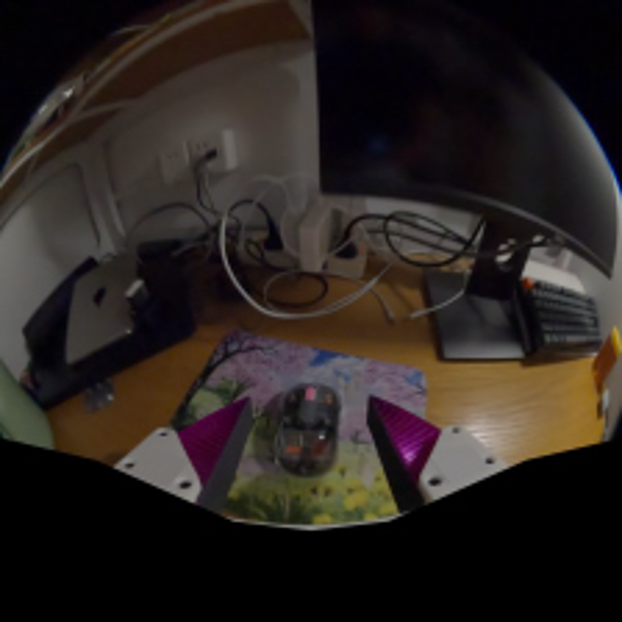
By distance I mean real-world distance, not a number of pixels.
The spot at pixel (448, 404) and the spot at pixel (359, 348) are 132 millimeters apart.
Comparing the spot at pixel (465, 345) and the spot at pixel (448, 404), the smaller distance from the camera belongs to the spot at pixel (448, 404).
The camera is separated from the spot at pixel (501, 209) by 159 millimeters.
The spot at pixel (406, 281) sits 392 millimeters from the camera.
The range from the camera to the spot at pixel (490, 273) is 306 millimeters.
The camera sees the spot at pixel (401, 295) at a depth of 367 millimeters.
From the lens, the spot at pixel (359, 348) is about 300 millimeters away.
